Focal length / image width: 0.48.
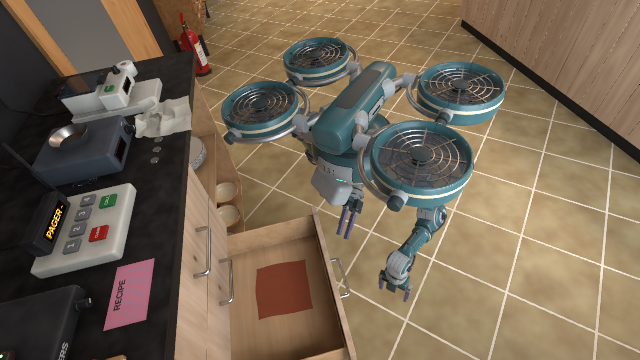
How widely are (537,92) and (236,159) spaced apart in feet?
7.204

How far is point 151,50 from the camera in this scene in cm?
252.2

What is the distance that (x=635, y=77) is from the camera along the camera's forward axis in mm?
1675

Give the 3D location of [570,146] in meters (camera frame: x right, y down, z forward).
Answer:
(1.515, -0.203, 1.926)

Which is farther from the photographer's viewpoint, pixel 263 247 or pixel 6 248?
pixel 263 247

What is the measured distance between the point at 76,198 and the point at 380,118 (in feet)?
2.787

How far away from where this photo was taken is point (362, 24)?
10.944 ft

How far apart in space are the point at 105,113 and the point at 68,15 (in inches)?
84.22

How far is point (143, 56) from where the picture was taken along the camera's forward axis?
2.541 m

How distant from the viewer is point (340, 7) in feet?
12.115

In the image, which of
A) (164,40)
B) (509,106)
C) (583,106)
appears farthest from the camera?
(164,40)

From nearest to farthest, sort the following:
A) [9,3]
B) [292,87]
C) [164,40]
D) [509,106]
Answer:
[292,87] < [9,3] < [509,106] < [164,40]

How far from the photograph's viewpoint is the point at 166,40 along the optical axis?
2.911 metres

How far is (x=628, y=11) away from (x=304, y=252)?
2.041 metres

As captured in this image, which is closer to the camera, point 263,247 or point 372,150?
point 372,150

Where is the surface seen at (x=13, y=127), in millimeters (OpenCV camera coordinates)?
(-1000, -171, 1039)

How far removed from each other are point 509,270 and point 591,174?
0.837 metres

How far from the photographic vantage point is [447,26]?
10.186 ft

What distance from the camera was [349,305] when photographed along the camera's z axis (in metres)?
1.444

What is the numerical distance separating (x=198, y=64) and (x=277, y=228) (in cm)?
221.3

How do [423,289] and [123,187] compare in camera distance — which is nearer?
[123,187]

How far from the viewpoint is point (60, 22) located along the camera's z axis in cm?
243.5

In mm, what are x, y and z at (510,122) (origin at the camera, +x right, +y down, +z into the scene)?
(1268, -383, 2120)
